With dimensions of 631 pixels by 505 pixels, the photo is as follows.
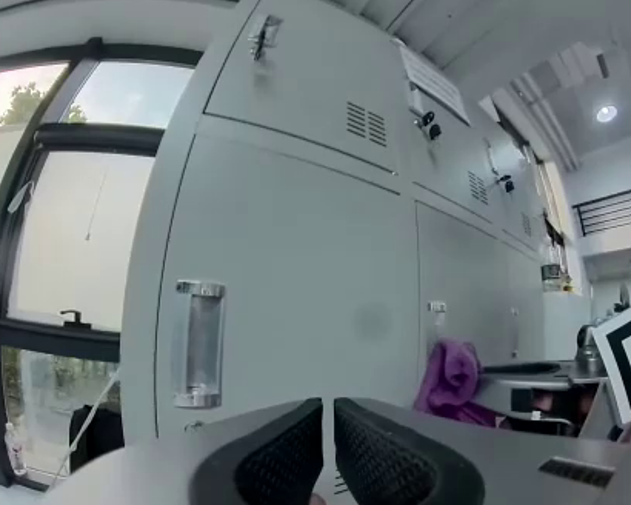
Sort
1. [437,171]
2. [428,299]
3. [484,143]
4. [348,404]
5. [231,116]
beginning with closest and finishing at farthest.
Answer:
[348,404]
[231,116]
[428,299]
[437,171]
[484,143]

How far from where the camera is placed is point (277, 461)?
0.061m

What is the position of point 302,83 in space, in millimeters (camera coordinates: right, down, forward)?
(-19, -234, 292)

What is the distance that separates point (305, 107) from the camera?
283mm

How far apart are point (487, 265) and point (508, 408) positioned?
32.6cm

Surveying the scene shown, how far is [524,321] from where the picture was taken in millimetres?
423

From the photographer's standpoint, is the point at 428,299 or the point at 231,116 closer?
the point at 231,116

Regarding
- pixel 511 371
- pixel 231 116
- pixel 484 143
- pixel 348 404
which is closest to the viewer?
pixel 348 404

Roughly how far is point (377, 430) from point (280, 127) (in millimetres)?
292

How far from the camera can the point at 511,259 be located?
0.440m

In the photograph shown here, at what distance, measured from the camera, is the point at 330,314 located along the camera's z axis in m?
0.227

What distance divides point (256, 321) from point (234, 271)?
0.048m

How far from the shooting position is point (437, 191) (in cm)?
35.6

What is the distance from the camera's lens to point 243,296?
19.9 centimetres

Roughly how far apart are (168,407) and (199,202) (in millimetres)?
181

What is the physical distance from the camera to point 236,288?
0.198 metres

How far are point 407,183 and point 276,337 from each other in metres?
0.276

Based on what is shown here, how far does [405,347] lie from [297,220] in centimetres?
19.6

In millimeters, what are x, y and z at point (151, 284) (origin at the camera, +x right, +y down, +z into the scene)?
(-136, 23, 170)

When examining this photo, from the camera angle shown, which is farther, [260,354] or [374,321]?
[374,321]

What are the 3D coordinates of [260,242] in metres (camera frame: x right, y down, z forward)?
(-0.051, -0.010, 0.218)

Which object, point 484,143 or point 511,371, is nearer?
point 511,371

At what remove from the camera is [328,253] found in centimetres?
24.4
